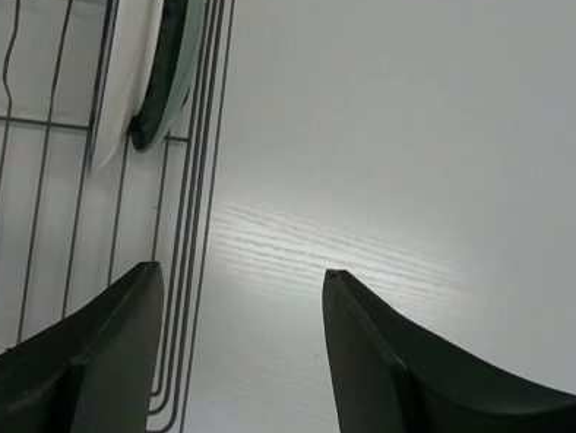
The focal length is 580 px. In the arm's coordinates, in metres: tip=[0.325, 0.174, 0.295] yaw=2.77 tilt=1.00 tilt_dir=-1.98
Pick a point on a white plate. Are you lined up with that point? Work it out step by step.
White plate: at (132, 6)
Going straight down, the gripper lands at: (221, 281)
Gap right in the picture ≈ -0.047 m
Gap up in the picture ≈ 0.135 m
Picture right, in the arm's axes = (cos(yaw), sin(yaw)) = (cos(2.77), sin(2.77)) = (-0.932, 0.363)
Picture up, in the arm's axes = (-sin(yaw), cos(yaw)) = (-0.363, -0.932)
Move = gap right * picture right + gap up * picture up = -0.047 * (-0.932, 0.363) + 0.135 * (-0.363, -0.932) = (-0.005, -0.143) m
Target = tip + move = (0.325, 0.174) + (-0.005, -0.143) = (0.320, 0.031) m
Distance to move = sqrt((-0.005)^2 + (-0.143)^2) = 0.143 m
Lined up (within 0.02 m)? 0.143 >= 0.02, so no
